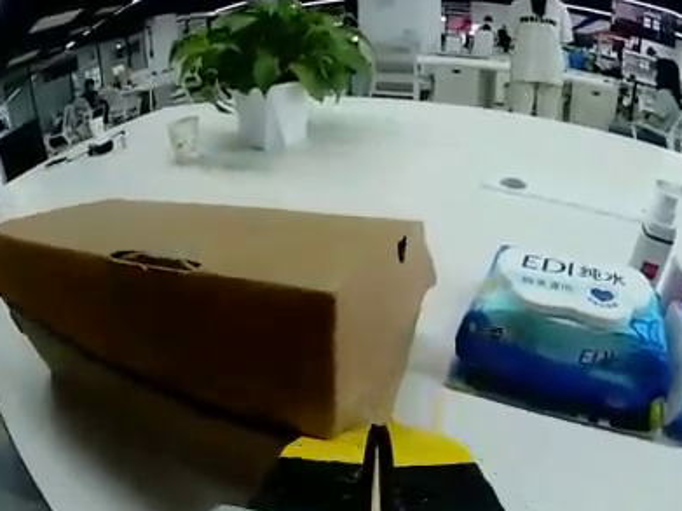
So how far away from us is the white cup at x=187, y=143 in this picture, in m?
0.69 m
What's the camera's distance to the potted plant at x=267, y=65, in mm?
528 mm
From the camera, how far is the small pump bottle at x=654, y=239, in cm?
20 cm
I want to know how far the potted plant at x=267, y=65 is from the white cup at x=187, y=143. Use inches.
10 in
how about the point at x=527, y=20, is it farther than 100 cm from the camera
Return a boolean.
true
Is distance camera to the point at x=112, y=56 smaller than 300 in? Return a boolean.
true
